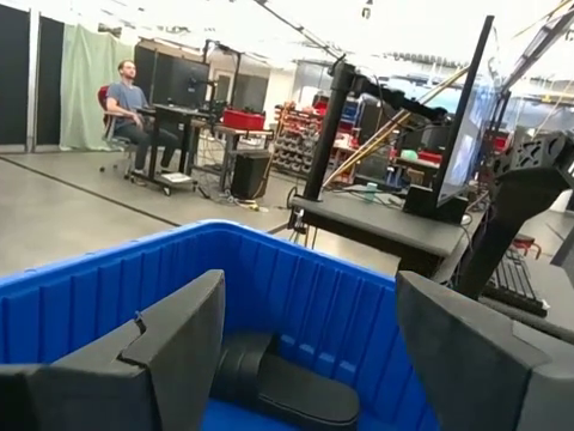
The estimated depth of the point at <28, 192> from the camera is 3.112 m.
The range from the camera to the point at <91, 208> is 3.065 m.
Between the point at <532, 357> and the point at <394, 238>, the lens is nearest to the point at <532, 357>.
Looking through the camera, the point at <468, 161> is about 1.111 m away.
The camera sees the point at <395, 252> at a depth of 0.977 m.
